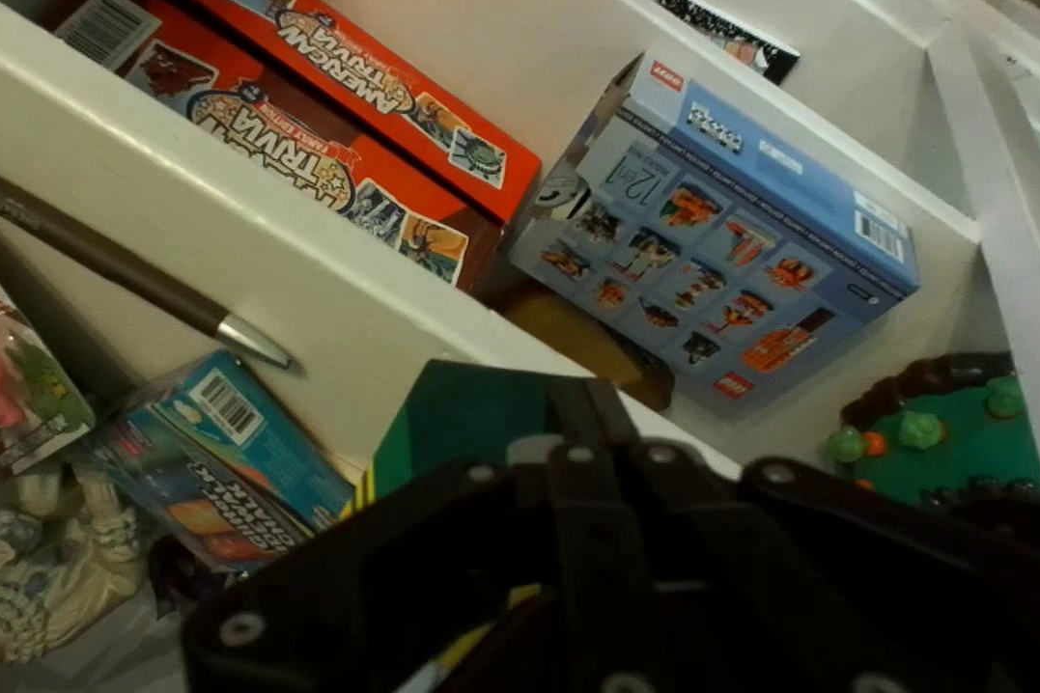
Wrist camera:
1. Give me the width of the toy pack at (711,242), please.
about 194 mm
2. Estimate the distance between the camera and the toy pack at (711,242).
about 396 mm
